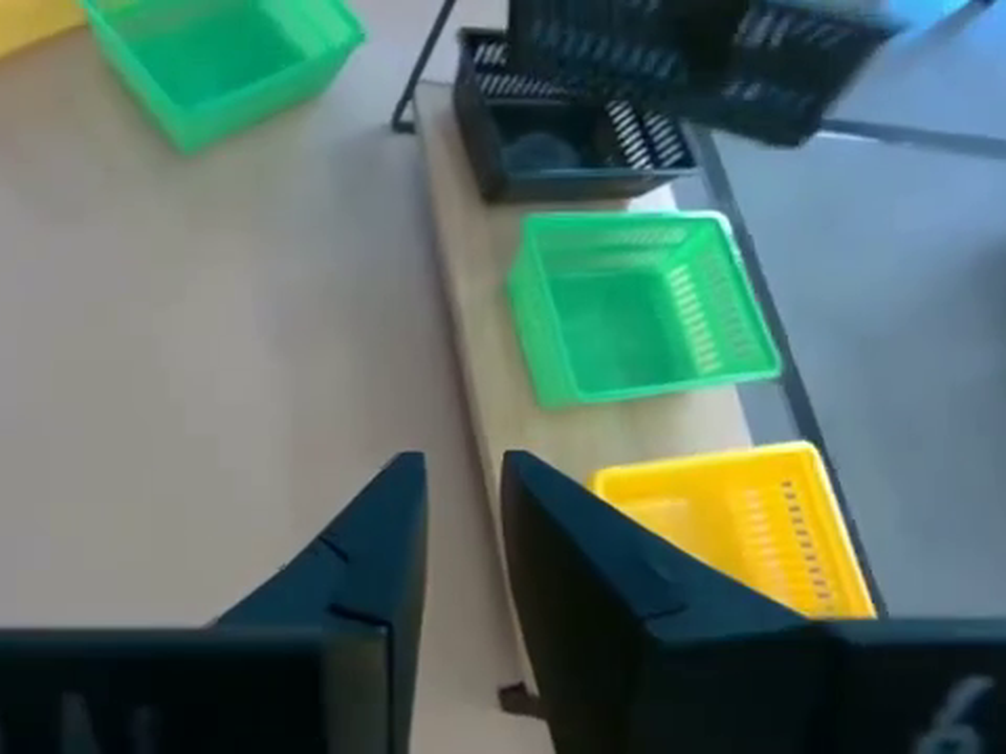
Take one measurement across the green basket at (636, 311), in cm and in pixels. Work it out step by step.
Real size ~ 14.9 cm
Edge pixels: (514, 316), (747, 281)
Size in the image = sqrt((747 - 514)**2 + (316 - 281)**2) = 236 px
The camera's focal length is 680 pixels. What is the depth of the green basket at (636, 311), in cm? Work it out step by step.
Distance = focal length * real size / size in the image = 680 * 14.9 / 236 = 42.9 cm
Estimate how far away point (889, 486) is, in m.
1.64
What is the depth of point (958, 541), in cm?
165.0
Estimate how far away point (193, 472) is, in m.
0.38
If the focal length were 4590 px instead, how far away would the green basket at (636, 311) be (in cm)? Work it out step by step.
Distance = focal length * real size / size in the image = 4590 * 14.9 / 236 = 289.8 cm
